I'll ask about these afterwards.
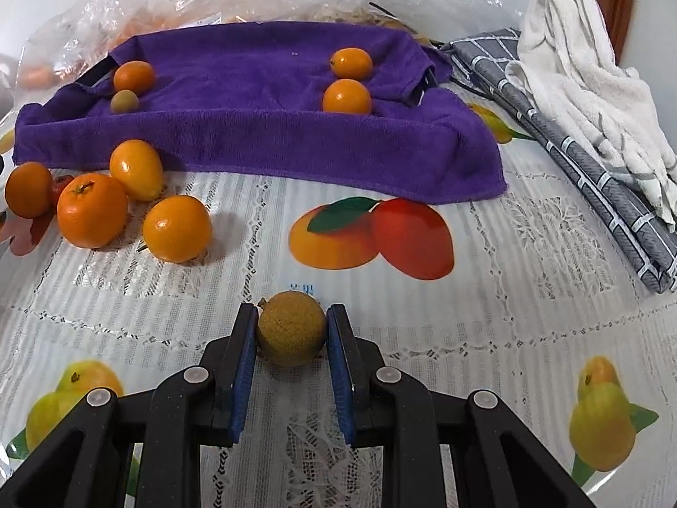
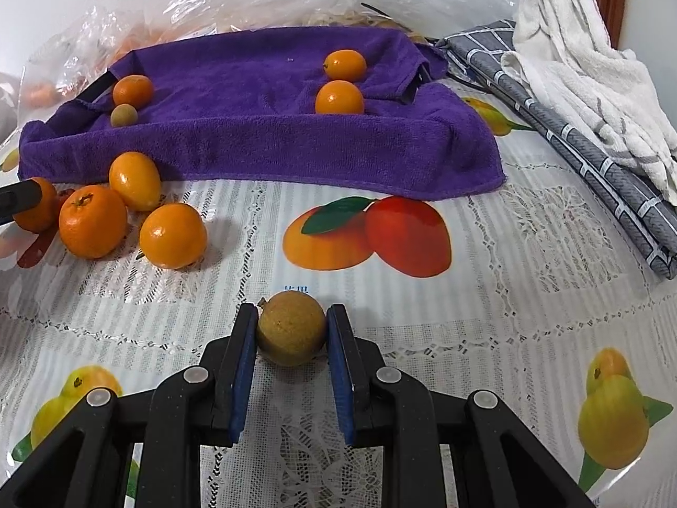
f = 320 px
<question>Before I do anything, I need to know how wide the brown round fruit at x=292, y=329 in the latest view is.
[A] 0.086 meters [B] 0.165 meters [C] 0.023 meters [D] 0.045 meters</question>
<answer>[C]</answer>
